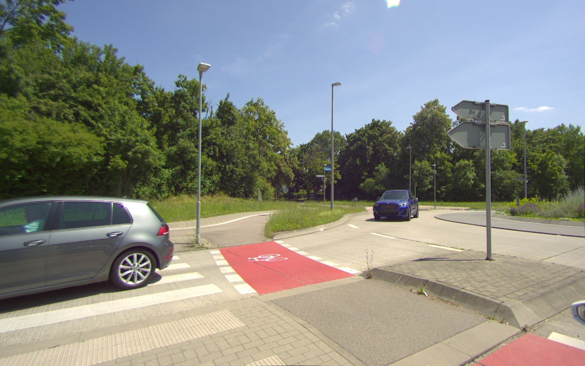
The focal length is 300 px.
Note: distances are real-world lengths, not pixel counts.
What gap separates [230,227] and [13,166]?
10921mm

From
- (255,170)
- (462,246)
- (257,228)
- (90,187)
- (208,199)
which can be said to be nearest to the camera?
(462,246)

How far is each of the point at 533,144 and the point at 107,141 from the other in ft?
222

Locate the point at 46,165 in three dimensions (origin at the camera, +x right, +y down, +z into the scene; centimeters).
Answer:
(-1227, -94, 1484)

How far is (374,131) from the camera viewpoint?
63678mm

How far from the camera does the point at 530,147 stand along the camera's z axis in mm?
55447

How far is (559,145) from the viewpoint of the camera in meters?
61.1

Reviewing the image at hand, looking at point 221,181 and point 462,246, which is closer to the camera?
point 462,246

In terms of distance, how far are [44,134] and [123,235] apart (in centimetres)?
1291

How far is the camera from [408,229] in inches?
450

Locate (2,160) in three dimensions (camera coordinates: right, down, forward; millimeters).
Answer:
(-13250, -1083, 13612)

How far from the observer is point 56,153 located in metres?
14.7

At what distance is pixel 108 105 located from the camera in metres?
17.0

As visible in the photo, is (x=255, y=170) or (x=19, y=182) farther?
(x=255, y=170)

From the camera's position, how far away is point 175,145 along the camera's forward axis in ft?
67.4

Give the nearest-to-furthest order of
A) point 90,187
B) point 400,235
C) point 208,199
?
point 400,235 < point 90,187 < point 208,199

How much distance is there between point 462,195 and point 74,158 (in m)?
53.4

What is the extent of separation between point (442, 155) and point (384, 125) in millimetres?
15687

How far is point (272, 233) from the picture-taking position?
34.0 feet

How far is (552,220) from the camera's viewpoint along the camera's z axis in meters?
12.7

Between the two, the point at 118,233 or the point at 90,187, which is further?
the point at 90,187

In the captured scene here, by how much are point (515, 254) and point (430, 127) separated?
53.0m

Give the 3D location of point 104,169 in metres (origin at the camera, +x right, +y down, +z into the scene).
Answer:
(-10.90, -0.85, 17.15)
